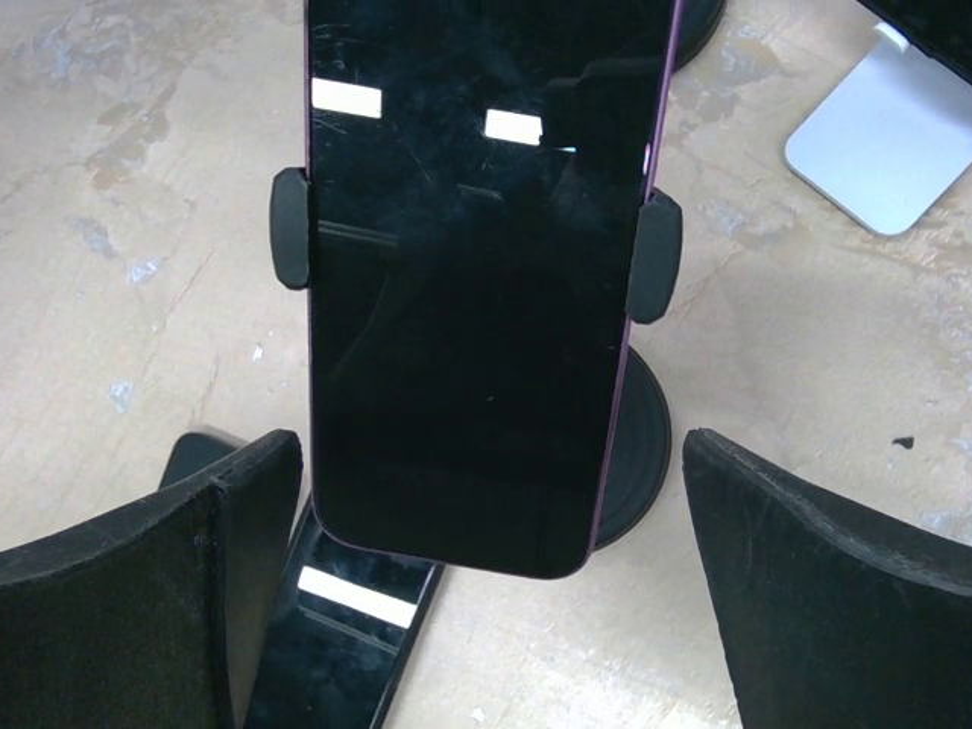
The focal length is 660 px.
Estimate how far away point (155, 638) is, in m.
0.086
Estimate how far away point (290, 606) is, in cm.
32.2
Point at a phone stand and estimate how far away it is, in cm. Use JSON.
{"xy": [644, 433], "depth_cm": 29.5}
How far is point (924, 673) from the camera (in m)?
0.066
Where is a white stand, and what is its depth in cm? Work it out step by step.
Location: (904, 125)
Edges: (835, 89), (952, 180)
Size in the image = sqrt((952 - 835)^2 + (180 - 89)^2) = 148 px
Physical size ≈ 6.5 cm
Distance = focal length * physical size / size in the image = 660 * 6.5 / 148 = 29.0 cm
